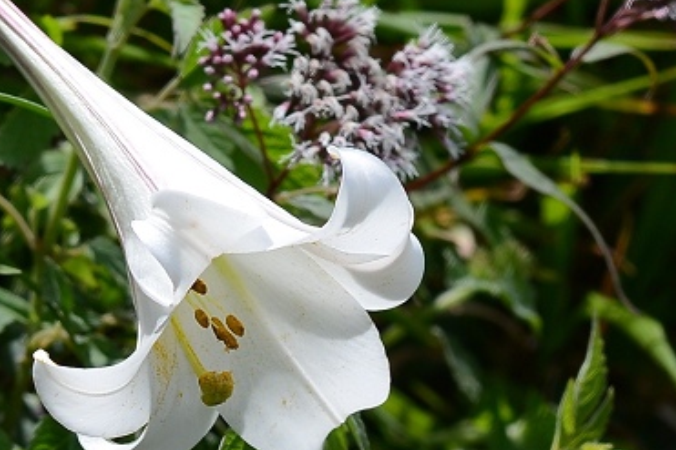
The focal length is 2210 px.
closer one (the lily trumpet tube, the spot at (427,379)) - the lily trumpet tube
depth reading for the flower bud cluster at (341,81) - 57.2 centimetres
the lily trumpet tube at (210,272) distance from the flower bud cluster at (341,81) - 7.0 centimetres
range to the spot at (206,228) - 48.9 centimetres
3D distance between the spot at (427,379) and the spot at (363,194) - 34.5 centimetres
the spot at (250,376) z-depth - 52.8 centimetres
